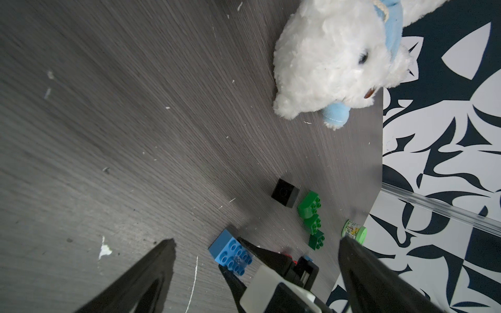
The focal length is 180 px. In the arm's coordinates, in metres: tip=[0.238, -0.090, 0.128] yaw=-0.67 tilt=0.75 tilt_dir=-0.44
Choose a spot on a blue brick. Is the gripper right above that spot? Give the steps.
Blue brick: pixel (230, 254)
Where the gripper would land: (179, 177)
Error right in the image ≈ 0.044 m
Error up in the image ≈ -0.112 m
Image right, in the arm's axes = (cos(yaw), sin(yaw)) = (cos(-0.67), sin(-0.67)) = (0.784, -0.621)
Image up, in the arm's axes = (-sin(yaw), cos(yaw)) = (0.621, 0.784)
Move = error right × image right + error up × image up = 0.044 × (0.784, -0.621) + (-0.112) × (0.621, 0.784) = (-0.035, -0.115) m
Goal = tip + move = (0.238, -0.090) + (-0.035, -0.115) = (0.203, -0.205) m
Distance to move = √((-0.035)² + (-0.115)²) = 0.120 m
Lined up (within 0.02 m)? 0.120 ≥ 0.02, so no
